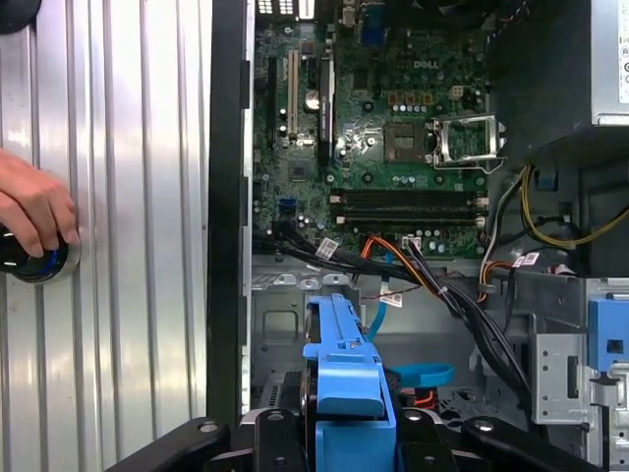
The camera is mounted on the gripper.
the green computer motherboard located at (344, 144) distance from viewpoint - 406mm.
